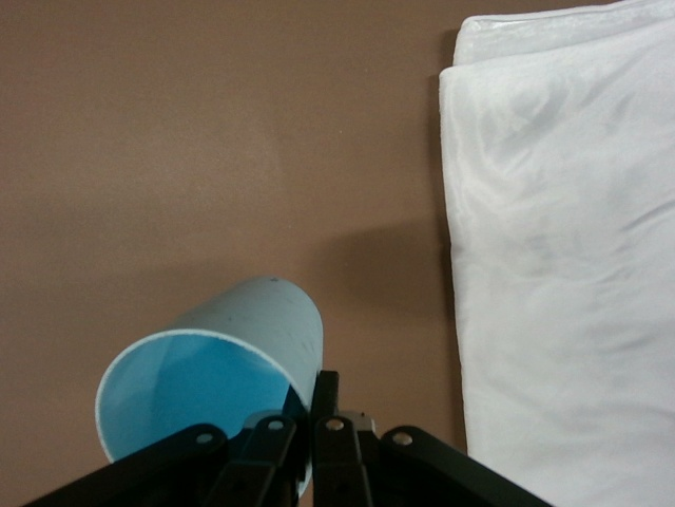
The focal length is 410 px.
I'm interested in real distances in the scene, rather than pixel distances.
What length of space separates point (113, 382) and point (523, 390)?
28.5 centimetres

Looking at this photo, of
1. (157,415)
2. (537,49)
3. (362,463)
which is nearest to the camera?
(362,463)

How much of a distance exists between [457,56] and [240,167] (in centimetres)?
16.0

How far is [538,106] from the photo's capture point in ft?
0.860

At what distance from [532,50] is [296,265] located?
8.31 inches

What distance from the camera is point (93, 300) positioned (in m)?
0.320

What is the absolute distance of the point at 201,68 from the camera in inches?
10.79

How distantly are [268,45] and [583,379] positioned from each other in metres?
0.331

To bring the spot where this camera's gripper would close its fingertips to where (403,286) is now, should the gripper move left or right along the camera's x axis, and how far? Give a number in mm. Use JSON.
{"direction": "right", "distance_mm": 57}

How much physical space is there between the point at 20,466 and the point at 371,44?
454 millimetres

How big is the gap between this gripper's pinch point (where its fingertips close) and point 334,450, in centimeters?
6.4

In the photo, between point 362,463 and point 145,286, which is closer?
point 362,463

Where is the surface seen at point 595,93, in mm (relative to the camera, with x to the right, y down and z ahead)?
(163, -105, 259)

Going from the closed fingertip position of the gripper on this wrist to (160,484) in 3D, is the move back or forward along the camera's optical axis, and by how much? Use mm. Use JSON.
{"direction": "back", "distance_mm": 68}

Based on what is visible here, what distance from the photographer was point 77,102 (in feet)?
0.930

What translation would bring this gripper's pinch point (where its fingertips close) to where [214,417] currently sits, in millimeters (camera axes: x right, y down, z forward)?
(-46, 9, 18)

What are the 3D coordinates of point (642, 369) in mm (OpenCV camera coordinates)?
(226, 83, 303)

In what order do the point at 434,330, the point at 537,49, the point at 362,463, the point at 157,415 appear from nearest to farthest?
the point at 362,463, the point at 157,415, the point at 537,49, the point at 434,330

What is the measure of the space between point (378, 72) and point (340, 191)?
0.082 m

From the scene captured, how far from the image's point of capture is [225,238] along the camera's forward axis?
302 millimetres

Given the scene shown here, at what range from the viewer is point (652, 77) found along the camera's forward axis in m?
0.255

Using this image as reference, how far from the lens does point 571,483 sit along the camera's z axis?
1.069 feet

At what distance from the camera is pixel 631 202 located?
274 mm

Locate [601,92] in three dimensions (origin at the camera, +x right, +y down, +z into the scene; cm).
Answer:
(16.6, -10.5, 25.8)

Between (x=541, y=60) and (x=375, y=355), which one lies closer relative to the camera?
(x=541, y=60)

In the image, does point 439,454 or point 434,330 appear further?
point 434,330

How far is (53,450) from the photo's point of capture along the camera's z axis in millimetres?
356
